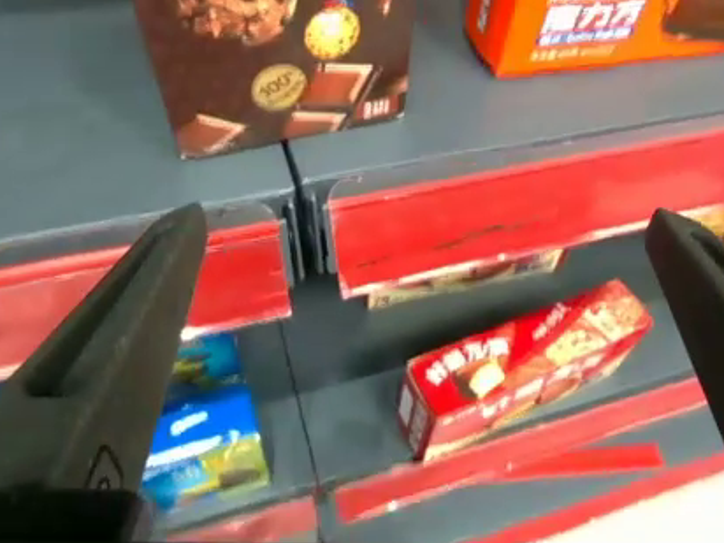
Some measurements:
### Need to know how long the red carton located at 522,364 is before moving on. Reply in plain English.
close to 20.0 centimeters

